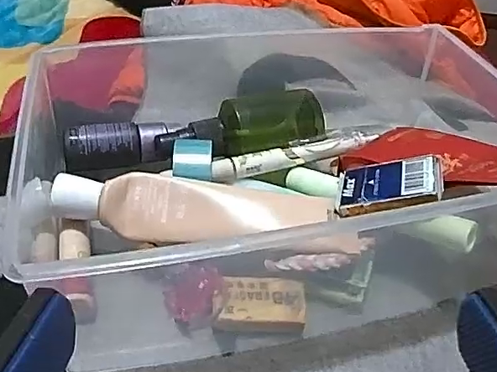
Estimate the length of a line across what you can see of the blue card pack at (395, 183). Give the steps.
Physical span: about 5.1 cm
Endpoints: (338, 195), (443, 174)
Apparent span = sqrt((443 - 338)^2 + (195 - 174)^2) = 107 px
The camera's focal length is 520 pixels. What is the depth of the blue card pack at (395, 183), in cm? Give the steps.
Distance = focal length * physical span / apparent span = 520 * 5.1 / 107 = 24.8 cm
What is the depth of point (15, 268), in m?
0.14
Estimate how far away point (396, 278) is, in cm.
20.5
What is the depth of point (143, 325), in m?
0.17
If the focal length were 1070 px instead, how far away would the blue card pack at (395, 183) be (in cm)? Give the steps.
Distance = focal length * physical span / apparent span = 1070 * 5.1 / 107 = 51.0 cm
